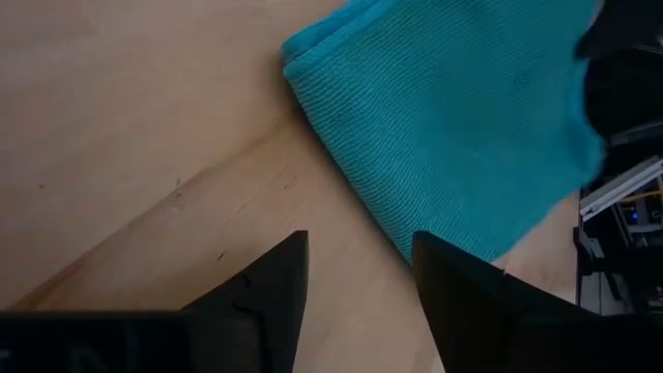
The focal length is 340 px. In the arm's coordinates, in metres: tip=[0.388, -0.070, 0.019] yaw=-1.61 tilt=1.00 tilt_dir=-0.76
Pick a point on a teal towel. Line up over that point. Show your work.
Teal towel: pixel (436, 82)
Spot straight below the gripper: (327, 254)
Gap right in the picture ≈ 0.032 m
Gap up in the picture ≈ 0.073 m
Picture right, in the arm's axes = (cos(yaw), sin(yaw)) = (cos(-1.61), sin(-1.61)) = (-0.039, -0.999)
Picture up, in the arm's axes = (-sin(yaw), cos(yaw)) = (0.999, -0.039)
Move = gap right · picture right + gap up · picture up = 0.032 · (-0.039, -0.999) + 0.073 · (0.999, -0.039) = (0.072, -0.035) m
Target = tip + move = (0.388, -0.070) + (0.072, -0.035) = (0.460, -0.105) m
Distance to move = √(0.072² + (-0.035)²) = 0.080 m
Already lined up (within 0.02 m)? 0.080 ≥ 0.02, so no
